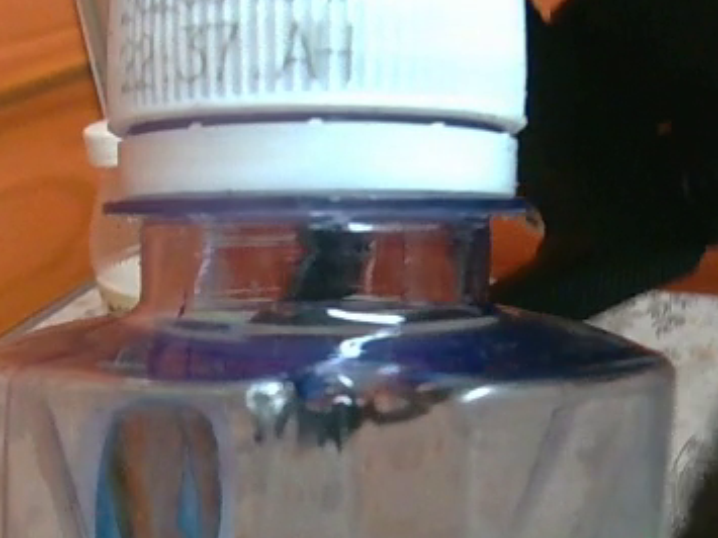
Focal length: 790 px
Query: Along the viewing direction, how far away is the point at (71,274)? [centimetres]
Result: About 77.5cm from the camera.
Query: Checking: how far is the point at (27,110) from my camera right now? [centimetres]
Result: Roughly 70.9cm from the viewpoint.
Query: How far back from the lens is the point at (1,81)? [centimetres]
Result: Its depth is about 68.0cm.
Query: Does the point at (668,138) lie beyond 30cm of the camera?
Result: No
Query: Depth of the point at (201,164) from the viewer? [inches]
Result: Approximately 2.7in.
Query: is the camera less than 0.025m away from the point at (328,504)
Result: No
